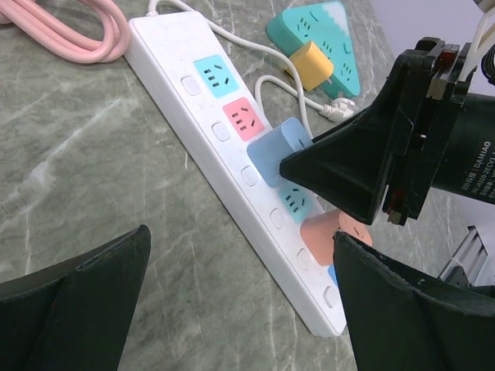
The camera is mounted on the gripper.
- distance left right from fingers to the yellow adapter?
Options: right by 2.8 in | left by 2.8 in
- right by 2.8 in
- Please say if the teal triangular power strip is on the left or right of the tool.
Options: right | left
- right
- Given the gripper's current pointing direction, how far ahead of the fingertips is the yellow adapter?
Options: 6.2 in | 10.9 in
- 10.9 in
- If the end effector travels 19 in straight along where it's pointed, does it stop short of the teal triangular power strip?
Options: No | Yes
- No
